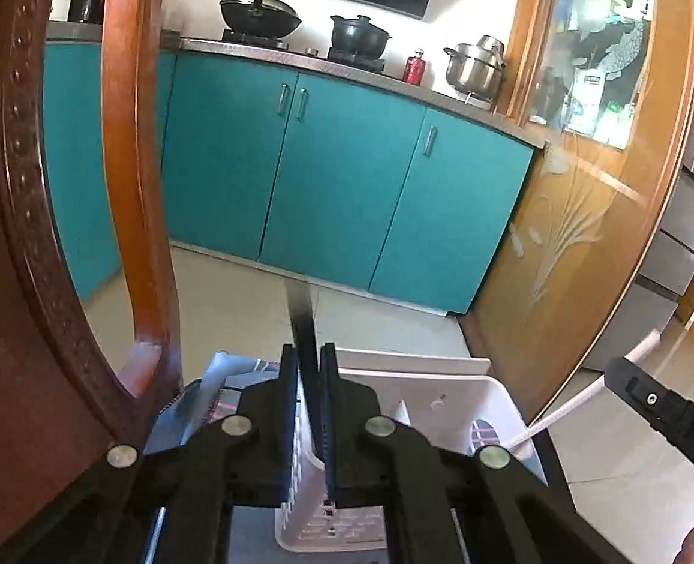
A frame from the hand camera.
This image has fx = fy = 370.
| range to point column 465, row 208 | 121.9 centimetres |
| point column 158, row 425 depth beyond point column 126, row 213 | 7.2 centimetres |
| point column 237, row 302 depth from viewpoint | 115.8 centimetres |
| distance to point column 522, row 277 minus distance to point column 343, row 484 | 105.5 centimetres |
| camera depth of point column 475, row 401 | 24.8 centimetres |
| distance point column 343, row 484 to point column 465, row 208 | 125.9 centimetres |
